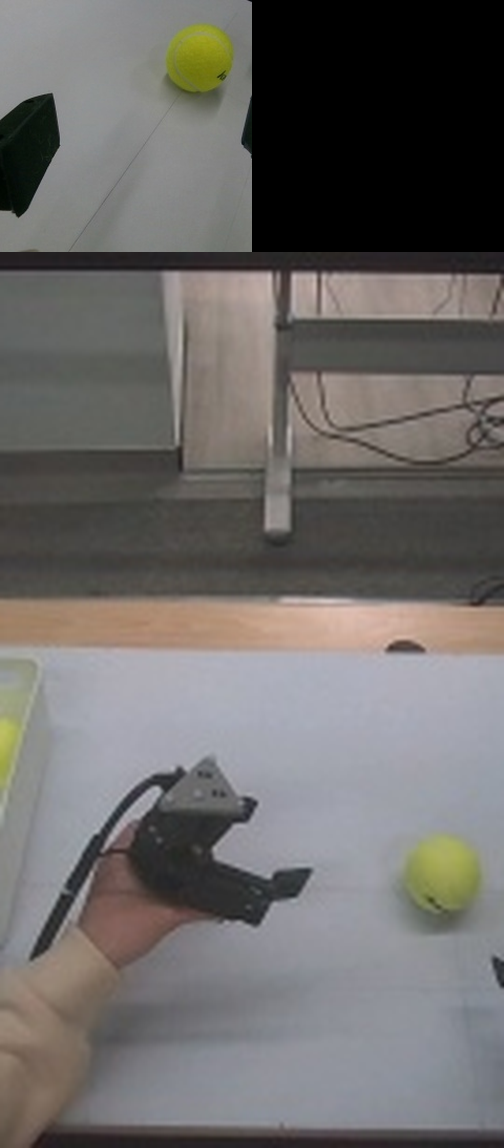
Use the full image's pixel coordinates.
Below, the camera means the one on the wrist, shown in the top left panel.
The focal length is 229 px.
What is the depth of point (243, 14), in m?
0.375
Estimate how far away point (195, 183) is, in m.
0.191
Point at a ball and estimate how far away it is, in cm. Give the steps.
Location: (199, 58)
Edge pixels: (199, 23), (199, 91)
Apparent span = 91 - 23 = 68 px
Real span ≈ 6.3 cm
Depth = focal length × real span / apparent span = 229 × 6.3 / 68 = 21.2 cm
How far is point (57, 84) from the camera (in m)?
0.229
